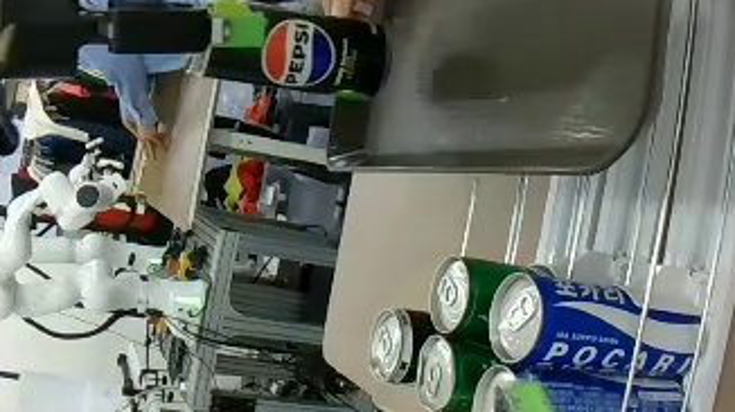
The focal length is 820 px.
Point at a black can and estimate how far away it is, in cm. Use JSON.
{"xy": [282, 48], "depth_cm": 54.0}
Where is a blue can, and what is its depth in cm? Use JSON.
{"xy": [553, 325], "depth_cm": 43.3}
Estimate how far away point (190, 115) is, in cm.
243.0
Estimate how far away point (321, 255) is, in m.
2.82
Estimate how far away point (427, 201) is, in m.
0.91
